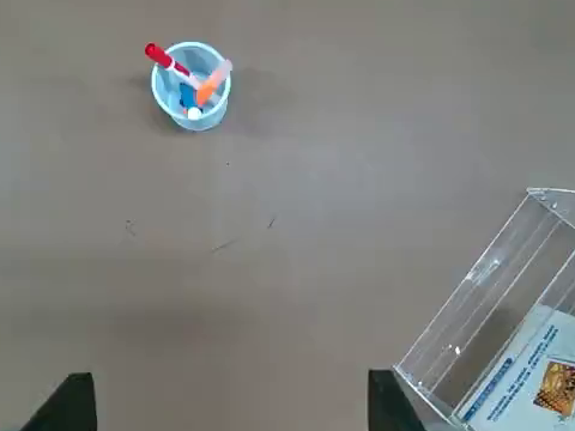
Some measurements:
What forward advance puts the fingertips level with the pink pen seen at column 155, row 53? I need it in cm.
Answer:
36.8 cm from the fingertips.
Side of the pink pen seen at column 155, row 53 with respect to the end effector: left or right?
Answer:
Left, that's it.
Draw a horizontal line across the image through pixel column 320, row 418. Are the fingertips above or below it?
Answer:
In the image, the fingertips are above pixel column 320, row 418.
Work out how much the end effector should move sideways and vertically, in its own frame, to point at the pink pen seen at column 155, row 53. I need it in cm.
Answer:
Move the gripper 10.8 cm to the left and 18.5 cm up.
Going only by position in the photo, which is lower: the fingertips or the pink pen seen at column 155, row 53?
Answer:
The fingertips are lower in the photo.
